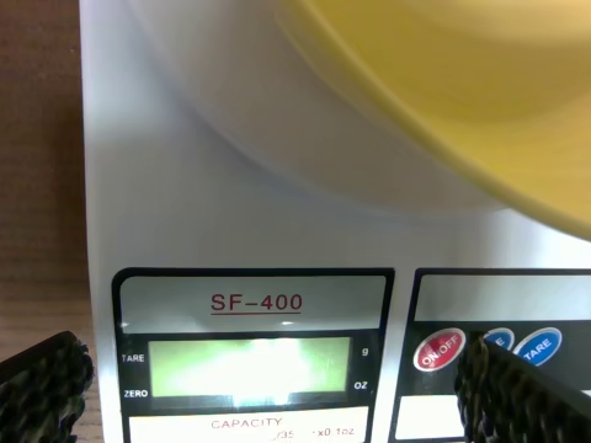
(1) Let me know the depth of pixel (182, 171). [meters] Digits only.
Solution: 0.088
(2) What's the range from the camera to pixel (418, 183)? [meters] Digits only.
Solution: 0.093
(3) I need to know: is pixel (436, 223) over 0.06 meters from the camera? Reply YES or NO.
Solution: YES.
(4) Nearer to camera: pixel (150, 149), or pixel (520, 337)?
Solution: pixel (150, 149)
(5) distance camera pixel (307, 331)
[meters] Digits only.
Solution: 0.102
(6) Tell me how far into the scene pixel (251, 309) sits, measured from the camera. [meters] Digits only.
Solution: 0.098
